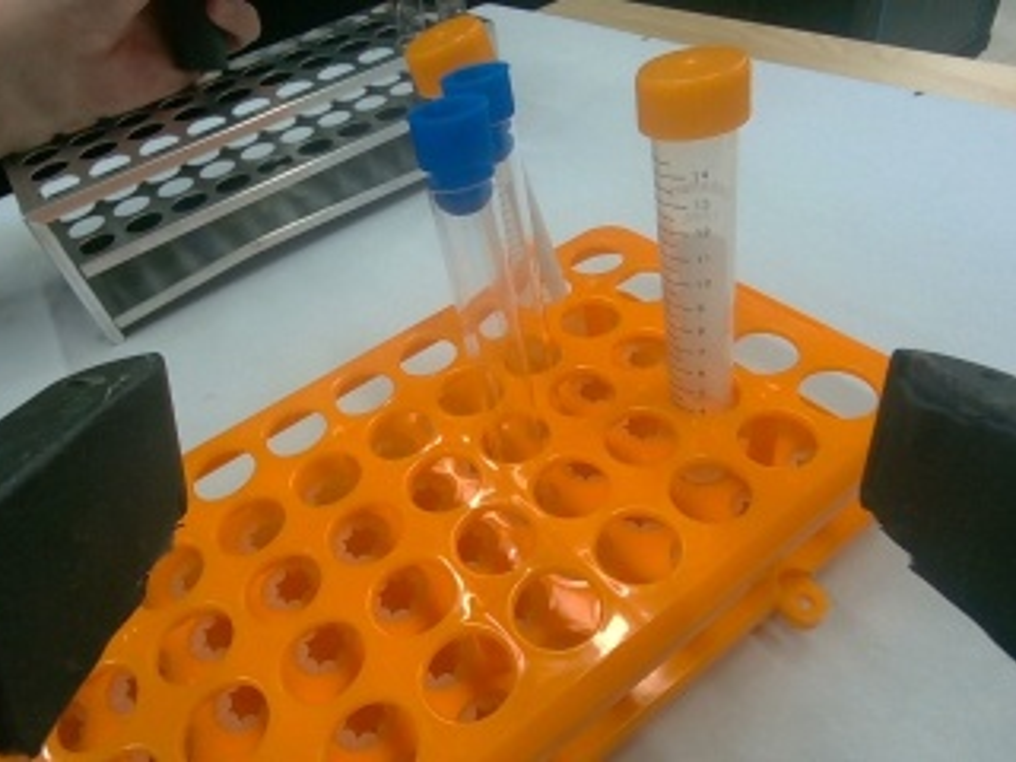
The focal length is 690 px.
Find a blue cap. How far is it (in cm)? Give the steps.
Pixel: (446, 122)
Opposite edges: (445, 101), (469, 212)
Apparent size = √((469 − 445)² + (212 − 101)²) = 114 px
Real size ≈ 2.2 cm
Distance from the camera = focal length × real size ÷ apparent size = 690 × 2.2 ÷ 114 = 13.3 cm
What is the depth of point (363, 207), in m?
0.386
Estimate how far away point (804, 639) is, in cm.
17.6
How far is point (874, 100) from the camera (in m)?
0.371
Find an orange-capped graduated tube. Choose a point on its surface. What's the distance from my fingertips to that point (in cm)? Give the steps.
Where the fingertips would meet: at (526, 433), depth ≈ 11.2 cm
Orange-capped graduated tube: at (690, 80), depth ≈ 12.3 cm
Ahead = object depth − fingertip depth = 12.3 − 11.2 = 1.1 cm
Right of the fingertips ≈ 3.0 cm
Down from the fingertips ≈ -6.2 cm
Distance = √(ahead² + right² + down²) = √(1.1² + 3.0² + (-6.2)²) = 7.0 cm
